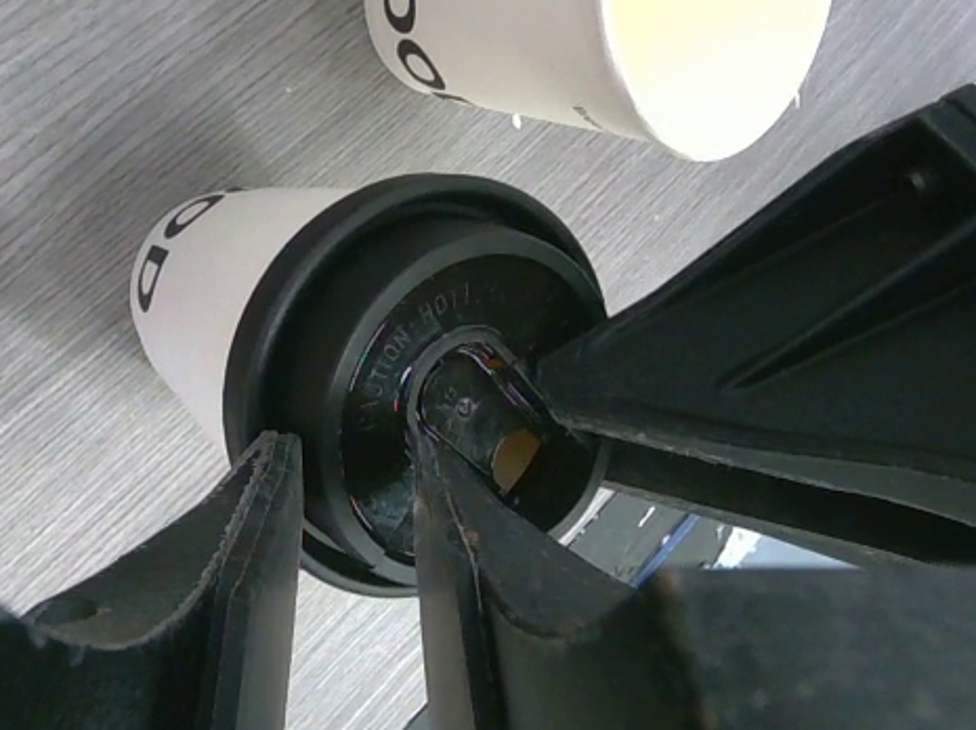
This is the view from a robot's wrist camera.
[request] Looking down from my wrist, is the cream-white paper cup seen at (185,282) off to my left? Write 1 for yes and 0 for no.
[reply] 1
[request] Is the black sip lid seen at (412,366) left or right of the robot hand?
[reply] right
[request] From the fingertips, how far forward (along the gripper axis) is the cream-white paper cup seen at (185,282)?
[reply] 52 mm
